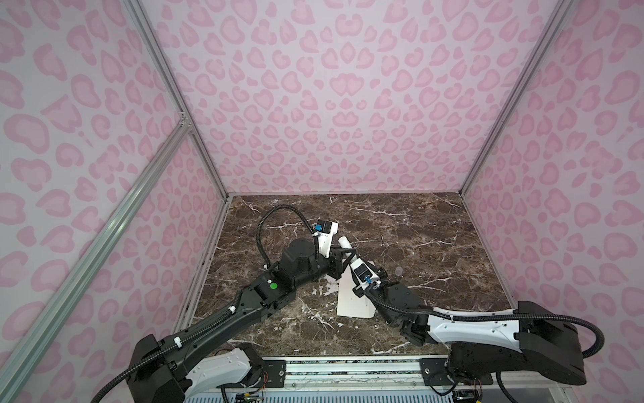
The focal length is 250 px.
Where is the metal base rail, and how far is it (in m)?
(398, 373), 0.758 m
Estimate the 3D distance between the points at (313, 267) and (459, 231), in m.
0.76
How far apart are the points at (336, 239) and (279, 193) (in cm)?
40.4
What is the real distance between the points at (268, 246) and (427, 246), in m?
0.66
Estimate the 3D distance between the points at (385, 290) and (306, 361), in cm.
36.6
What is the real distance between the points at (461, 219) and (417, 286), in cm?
41.3
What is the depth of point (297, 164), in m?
1.14
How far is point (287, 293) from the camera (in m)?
0.54
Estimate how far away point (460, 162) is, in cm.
113.8
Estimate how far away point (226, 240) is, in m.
1.06
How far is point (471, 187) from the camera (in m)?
1.21
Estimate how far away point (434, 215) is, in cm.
114.2
